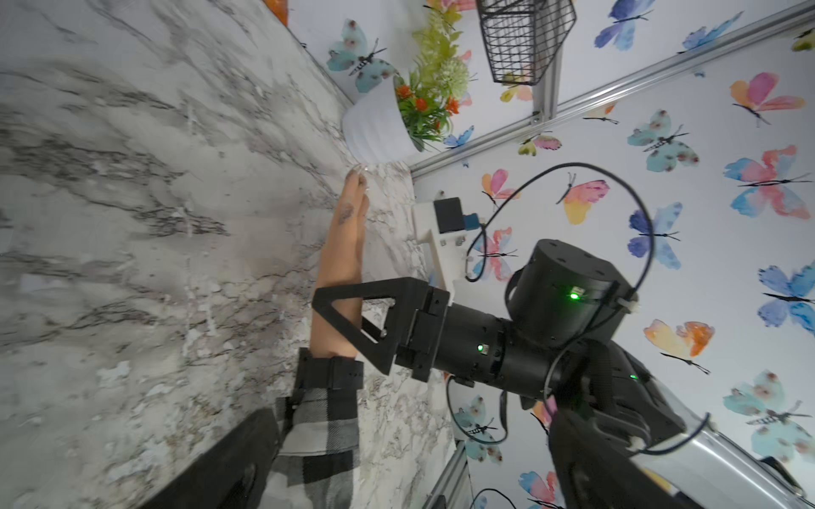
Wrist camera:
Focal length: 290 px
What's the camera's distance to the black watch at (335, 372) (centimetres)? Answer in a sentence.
From the look of it, the black watch at (335, 372) is 20.5cm from the camera.
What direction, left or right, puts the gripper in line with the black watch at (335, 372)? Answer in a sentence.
From the hand's current position, the black watch at (335, 372) is to the left.
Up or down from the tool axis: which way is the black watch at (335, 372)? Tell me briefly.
Move the gripper down.
